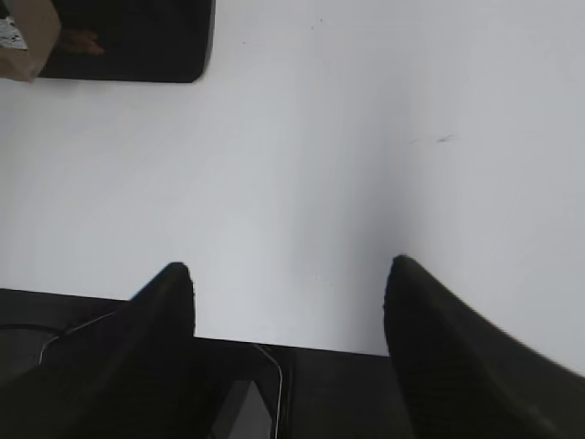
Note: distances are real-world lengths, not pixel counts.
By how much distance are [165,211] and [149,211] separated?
0.048ft

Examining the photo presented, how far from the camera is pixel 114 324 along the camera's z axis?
0.086 metres

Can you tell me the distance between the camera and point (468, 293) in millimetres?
370

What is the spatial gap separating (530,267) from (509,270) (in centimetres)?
1.6

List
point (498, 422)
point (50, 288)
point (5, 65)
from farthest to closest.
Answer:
1. point (50, 288)
2. point (5, 65)
3. point (498, 422)

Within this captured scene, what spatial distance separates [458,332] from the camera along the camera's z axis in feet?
0.274

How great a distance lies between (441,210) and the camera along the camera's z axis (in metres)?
0.374

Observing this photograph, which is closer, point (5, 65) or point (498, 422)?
point (498, 422)

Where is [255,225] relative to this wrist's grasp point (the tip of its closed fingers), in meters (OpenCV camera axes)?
(-0.033, -0.006, 0.265)

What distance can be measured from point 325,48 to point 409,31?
7.1 cm

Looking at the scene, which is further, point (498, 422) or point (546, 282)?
point (546, 282)

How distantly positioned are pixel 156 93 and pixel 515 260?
334 millimetres

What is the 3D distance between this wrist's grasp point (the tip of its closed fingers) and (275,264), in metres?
0.264

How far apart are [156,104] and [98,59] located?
56 mm

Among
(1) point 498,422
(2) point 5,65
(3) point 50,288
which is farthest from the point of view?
(3) point 50,288

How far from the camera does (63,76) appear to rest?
39.9 cm

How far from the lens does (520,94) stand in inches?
14.62

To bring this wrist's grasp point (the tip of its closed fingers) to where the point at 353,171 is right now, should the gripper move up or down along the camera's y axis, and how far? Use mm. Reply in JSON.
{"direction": "up", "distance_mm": 52}

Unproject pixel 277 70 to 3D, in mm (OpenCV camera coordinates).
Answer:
(-15, -114, 389)

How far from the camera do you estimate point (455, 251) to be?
1.219 ft

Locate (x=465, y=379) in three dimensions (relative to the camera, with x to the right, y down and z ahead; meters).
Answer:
(0.028, 0.029, 0.075)

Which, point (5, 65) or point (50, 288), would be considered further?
point (50, 288)

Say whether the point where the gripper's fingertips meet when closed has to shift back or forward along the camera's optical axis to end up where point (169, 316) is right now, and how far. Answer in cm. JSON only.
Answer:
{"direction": "back", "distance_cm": 2.1}

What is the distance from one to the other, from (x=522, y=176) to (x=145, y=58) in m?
0.322

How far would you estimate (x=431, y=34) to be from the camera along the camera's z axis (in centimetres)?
37.9

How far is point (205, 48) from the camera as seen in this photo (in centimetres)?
38.3

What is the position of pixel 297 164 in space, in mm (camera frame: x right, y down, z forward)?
(2, -33, 385)
